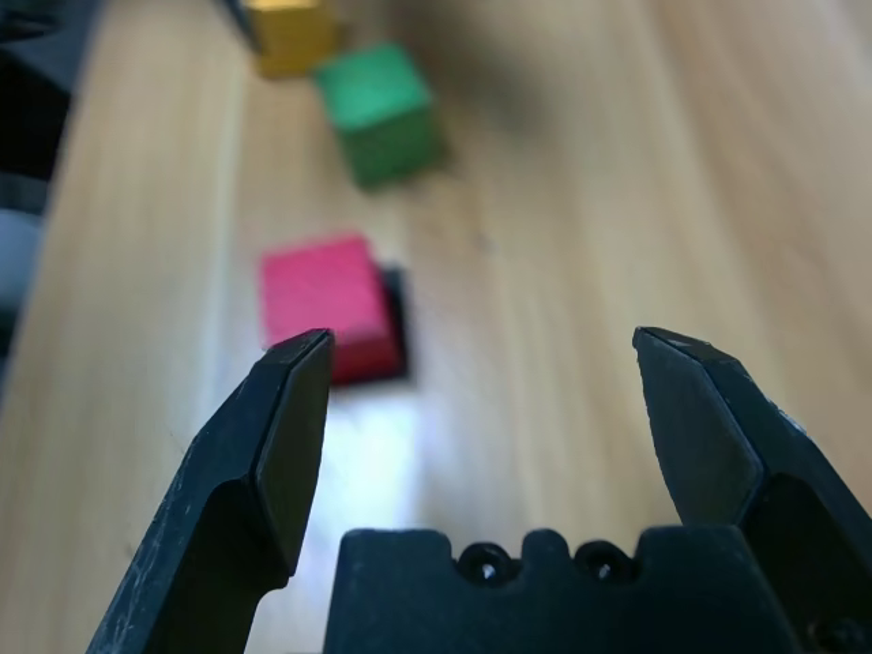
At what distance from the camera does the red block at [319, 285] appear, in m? approx. 0.186m
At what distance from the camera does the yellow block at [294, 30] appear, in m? approx. 0.262m
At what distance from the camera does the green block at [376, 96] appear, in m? approx. 0.221m
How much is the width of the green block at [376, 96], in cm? approx. 4.1cm
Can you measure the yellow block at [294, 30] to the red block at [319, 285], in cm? approx. 15.4cm
